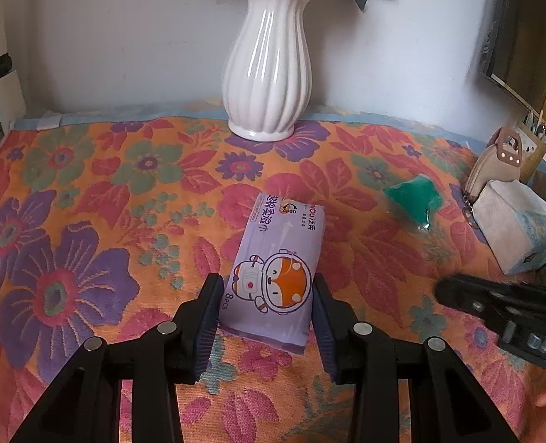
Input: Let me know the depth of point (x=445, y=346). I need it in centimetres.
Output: 6.2
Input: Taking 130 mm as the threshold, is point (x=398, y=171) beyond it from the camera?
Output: Yes.
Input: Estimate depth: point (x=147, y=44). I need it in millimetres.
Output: 243
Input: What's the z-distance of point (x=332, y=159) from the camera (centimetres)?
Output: 24.7
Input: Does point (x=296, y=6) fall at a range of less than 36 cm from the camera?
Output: Yes.
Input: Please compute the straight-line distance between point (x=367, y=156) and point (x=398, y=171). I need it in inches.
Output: 1.6
